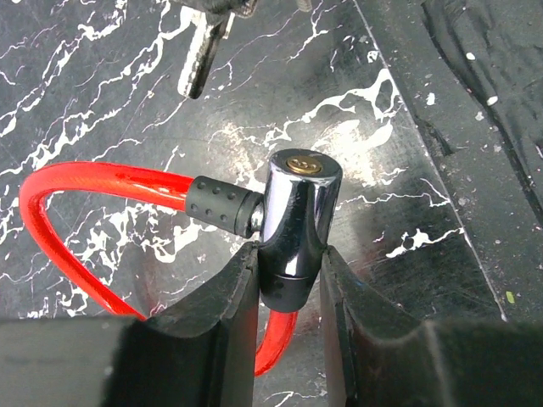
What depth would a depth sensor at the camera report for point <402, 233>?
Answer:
207 mm
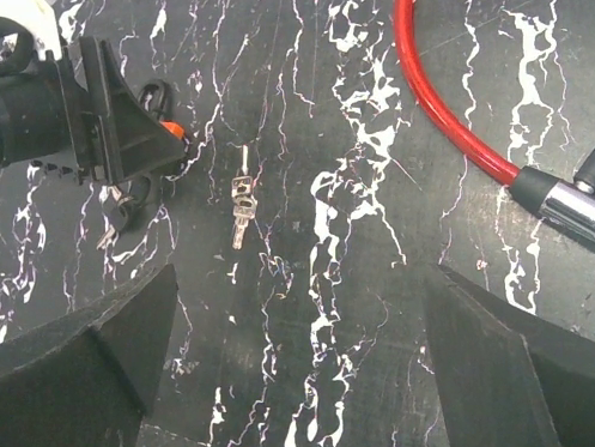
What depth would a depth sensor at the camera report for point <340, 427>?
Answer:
352 mm
